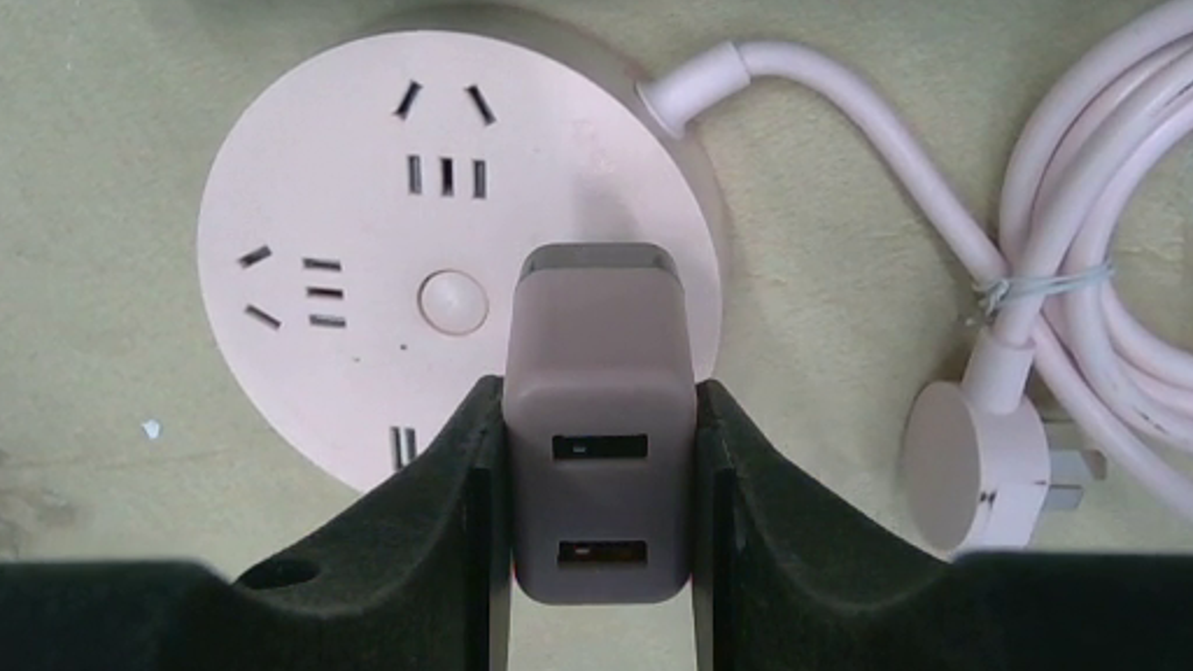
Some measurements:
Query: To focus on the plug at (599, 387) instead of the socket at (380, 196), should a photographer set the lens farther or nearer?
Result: Nearer.
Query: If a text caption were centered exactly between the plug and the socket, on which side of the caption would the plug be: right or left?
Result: Right.
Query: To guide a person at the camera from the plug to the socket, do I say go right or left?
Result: Left.
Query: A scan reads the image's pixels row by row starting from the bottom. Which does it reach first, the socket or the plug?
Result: The plug.
